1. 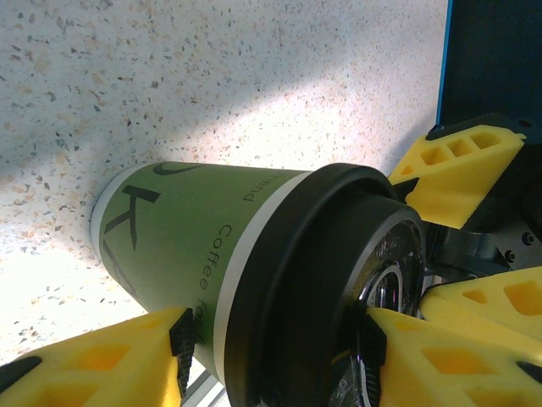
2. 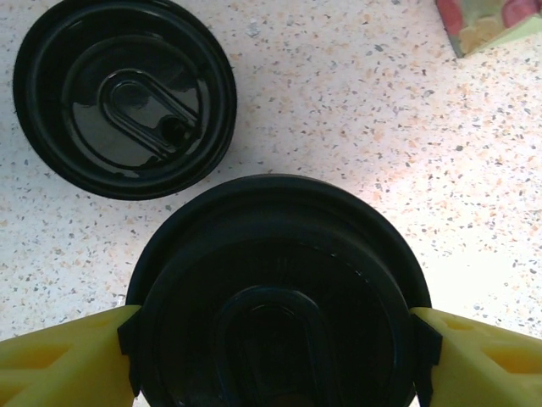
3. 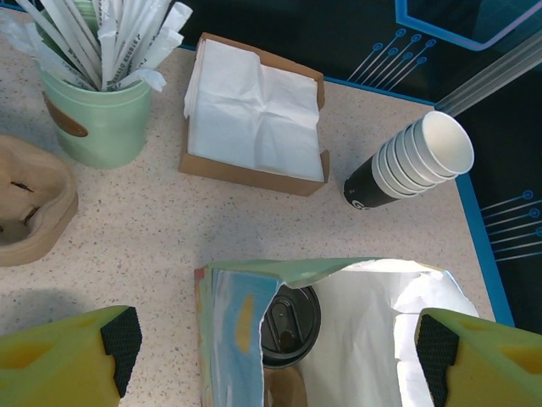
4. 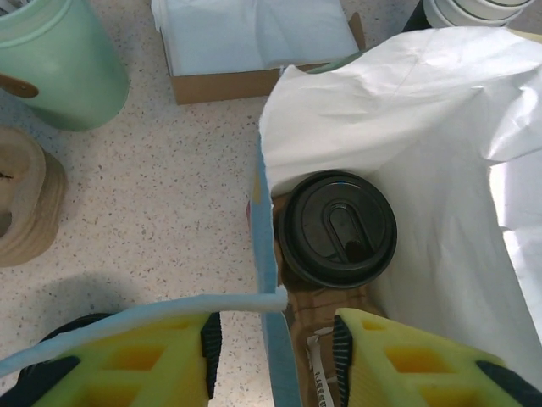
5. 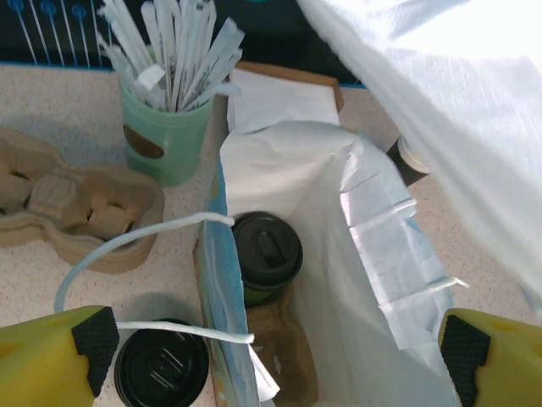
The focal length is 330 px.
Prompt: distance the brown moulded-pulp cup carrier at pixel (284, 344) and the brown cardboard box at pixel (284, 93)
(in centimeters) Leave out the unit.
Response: 40.3

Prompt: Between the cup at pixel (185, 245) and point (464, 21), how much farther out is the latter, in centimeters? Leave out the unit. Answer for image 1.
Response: 45.6

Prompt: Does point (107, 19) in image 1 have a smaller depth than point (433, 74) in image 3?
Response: yes

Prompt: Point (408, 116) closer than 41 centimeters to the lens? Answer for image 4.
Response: yes

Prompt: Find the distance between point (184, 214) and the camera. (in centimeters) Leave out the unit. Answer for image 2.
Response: 8.9

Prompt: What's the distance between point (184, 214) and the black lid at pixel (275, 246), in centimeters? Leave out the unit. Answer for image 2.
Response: 2.8

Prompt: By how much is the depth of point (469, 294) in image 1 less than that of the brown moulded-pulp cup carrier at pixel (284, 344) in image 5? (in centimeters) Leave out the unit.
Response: 28.7

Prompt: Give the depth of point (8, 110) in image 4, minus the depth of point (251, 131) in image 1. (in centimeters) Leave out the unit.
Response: 12.5

